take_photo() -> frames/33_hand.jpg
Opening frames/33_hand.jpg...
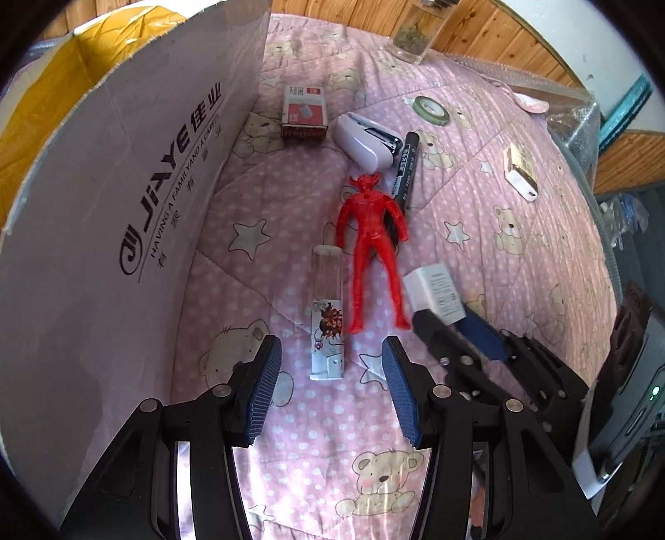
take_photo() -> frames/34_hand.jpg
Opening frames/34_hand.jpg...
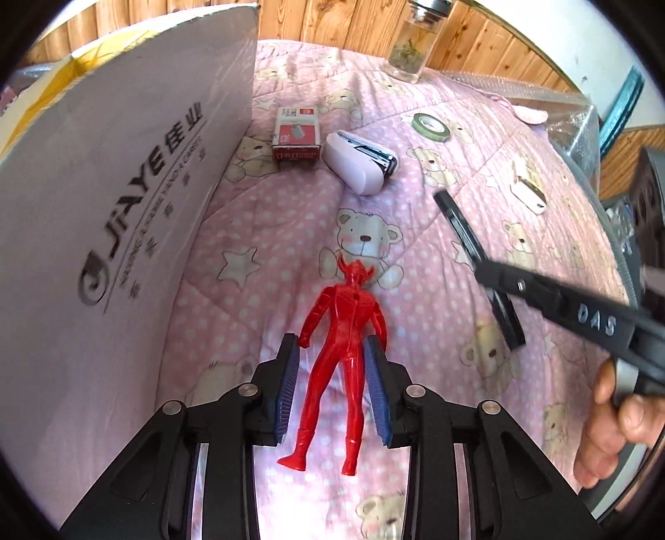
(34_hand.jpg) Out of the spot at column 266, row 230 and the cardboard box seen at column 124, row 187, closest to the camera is the cardboard box seen at column 124, row 187.
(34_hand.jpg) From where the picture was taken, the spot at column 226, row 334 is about 127mm away.
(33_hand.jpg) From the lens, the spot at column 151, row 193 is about 76mm away.
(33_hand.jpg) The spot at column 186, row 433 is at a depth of 62mm.
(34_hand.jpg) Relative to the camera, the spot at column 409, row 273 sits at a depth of 168mm.
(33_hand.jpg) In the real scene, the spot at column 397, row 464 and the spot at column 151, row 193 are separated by 206mm, point to point.
